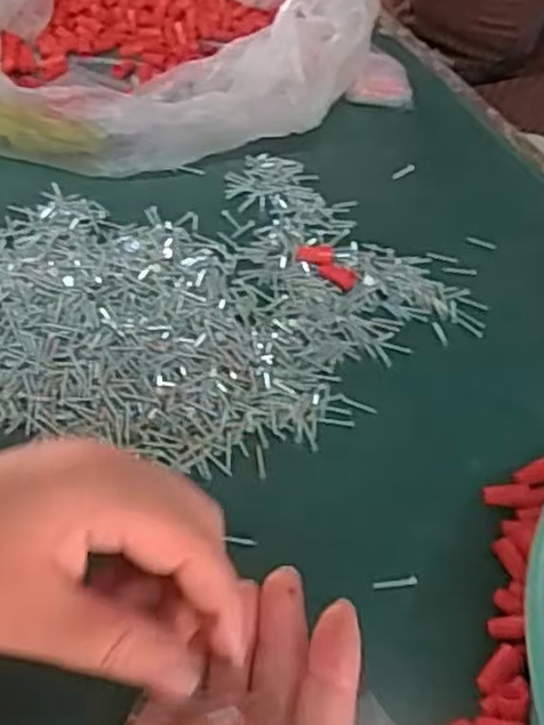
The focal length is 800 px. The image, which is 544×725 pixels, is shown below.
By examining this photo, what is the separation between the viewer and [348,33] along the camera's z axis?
2.063ft

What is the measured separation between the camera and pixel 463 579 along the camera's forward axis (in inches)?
15.43

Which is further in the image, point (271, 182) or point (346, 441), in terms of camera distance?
point (271, 182)

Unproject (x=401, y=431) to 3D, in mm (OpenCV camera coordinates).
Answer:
(71, 38, 449)

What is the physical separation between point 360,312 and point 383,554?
16.6 cm

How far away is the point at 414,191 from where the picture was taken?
23.58 inches

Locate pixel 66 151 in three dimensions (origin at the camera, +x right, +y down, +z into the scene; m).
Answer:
(-0.147, -0.151, 0.561)

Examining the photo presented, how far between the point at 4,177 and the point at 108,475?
1.227ft

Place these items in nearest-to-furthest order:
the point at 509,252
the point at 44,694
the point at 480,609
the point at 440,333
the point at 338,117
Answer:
the point at 44,694, the point at 480,609, the point at 440,333, the point at 509,252, the point at 338,117

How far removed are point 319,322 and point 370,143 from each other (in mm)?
217

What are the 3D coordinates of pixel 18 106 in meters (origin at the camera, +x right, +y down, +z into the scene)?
(-0.173, -0.175, 0.533)

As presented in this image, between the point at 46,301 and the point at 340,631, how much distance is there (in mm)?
262

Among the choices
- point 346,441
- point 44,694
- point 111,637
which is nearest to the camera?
point 111,637

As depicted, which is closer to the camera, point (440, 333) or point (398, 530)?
point (398, 530)

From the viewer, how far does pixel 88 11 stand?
2.315 ft

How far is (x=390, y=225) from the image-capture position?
22.10 inches

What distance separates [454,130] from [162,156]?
0.847 ft

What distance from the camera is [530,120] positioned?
789 mm

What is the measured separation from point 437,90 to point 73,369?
45.7 cm

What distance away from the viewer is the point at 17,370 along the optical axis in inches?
16.58

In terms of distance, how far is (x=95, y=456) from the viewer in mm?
251

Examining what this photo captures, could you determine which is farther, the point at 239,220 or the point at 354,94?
the point at 354,94

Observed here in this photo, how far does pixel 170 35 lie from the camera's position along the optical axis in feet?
2.292
